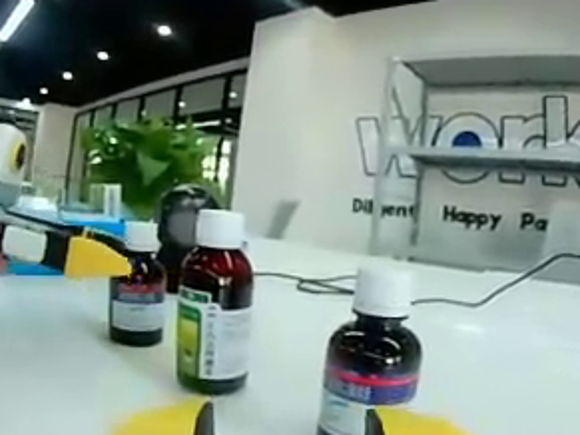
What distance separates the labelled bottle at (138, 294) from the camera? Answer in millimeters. 310 millimeters
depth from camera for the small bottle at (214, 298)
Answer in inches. 9.5 inches
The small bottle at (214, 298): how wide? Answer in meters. 0.046 meters
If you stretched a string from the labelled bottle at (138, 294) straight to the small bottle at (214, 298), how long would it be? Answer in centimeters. 10.4 centimeters
